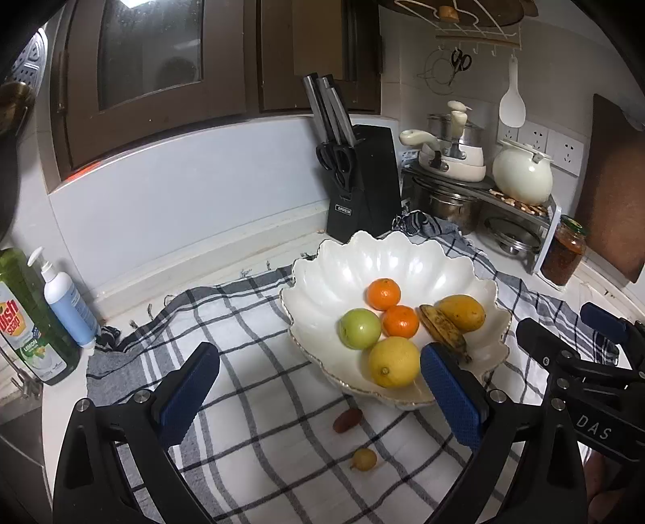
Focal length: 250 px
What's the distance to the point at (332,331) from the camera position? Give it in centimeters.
roughly 31.0 cm
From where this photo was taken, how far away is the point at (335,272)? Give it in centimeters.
roughly 36.6 cm
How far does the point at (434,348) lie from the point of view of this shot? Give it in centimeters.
roughly 9.9 cm
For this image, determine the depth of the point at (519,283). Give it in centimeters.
roughly 35.4 cm
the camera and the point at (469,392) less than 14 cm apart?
yep
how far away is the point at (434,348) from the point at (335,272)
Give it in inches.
roughly 10.7 in
